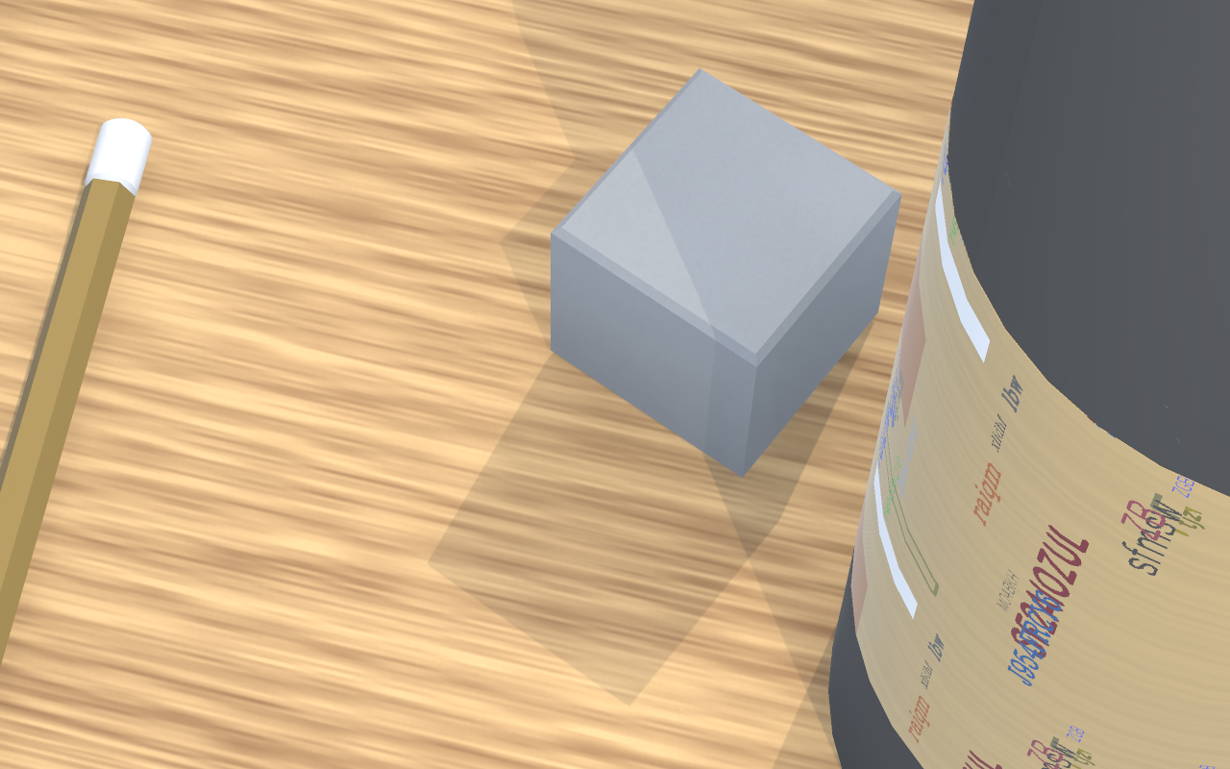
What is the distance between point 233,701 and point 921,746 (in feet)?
0.380

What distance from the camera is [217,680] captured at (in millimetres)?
454

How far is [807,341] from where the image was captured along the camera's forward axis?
45.8 cm

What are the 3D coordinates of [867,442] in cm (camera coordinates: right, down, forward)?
(4.3, 1.0, 47.8)

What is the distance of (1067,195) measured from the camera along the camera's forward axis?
0.281 m

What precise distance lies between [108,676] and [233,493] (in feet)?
0.123

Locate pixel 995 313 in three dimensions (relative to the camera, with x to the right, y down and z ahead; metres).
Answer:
(0.042, -0.008, 0.310)

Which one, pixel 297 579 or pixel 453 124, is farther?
pixel 453 124

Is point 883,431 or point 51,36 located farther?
point 51,36

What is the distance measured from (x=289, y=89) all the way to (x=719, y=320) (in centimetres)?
11.0

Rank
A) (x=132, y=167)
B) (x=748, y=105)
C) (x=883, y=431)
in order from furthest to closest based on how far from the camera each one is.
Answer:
1. (x=132, y=167)
2. (x=748, y=105)
3. (x=883, y=431)

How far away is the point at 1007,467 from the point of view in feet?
1.073

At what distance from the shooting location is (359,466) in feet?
1.553

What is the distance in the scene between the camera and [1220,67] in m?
0.247

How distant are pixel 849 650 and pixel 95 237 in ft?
0.498

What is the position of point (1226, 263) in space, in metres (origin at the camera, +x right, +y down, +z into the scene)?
(0.058, -0.011, 0.267)

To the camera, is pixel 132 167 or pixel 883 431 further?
pixel 132 167

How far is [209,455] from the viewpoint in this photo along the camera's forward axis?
47.4 cm

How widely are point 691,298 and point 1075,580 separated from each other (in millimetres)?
124

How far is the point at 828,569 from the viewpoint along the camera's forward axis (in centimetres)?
46.6

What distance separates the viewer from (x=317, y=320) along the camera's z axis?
0.487 meters

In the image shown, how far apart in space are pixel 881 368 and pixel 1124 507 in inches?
6.82

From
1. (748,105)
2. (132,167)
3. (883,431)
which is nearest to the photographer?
(883,431)
